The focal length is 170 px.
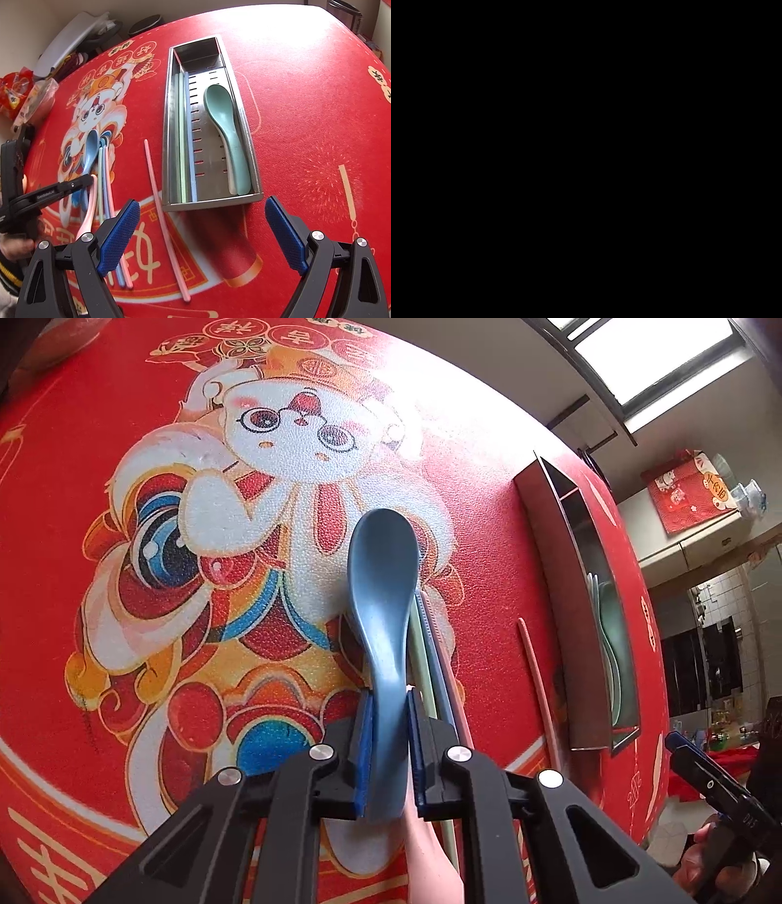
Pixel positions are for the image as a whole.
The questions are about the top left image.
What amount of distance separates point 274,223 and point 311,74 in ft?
0.860

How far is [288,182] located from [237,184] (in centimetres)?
6.4

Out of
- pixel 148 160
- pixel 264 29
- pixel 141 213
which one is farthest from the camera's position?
pixel 264 29

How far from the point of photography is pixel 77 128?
33.9 cm

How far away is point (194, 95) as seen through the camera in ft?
0.862

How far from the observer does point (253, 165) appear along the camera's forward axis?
6.16 inches

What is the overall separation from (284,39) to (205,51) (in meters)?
0.172

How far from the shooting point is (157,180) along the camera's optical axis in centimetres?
22.6

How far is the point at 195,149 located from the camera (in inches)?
8.88

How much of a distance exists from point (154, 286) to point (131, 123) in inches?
10.01

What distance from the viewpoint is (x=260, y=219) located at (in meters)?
0.172

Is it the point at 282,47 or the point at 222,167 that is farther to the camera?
the point at 282,47

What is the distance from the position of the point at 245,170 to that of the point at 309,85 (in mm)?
184

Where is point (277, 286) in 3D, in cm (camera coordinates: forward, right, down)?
(13.6, 8.8, 13.9)

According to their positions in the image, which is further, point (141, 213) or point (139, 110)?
point (139, 110)

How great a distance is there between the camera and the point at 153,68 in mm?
329

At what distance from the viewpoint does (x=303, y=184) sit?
0.170 meters

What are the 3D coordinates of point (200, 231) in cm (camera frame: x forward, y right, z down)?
(18.6, 0.6, 8.3)

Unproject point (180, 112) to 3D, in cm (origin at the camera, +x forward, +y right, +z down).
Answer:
(24.7, -2.1, -6.7)

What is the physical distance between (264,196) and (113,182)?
0.701 ft

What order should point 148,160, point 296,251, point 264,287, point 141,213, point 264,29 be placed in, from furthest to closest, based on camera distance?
point 264,29
point 148,160
point 141,213
point 264,287
point 296,251

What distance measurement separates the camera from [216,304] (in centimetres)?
14.6

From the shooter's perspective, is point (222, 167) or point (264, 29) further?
point (264, 29)
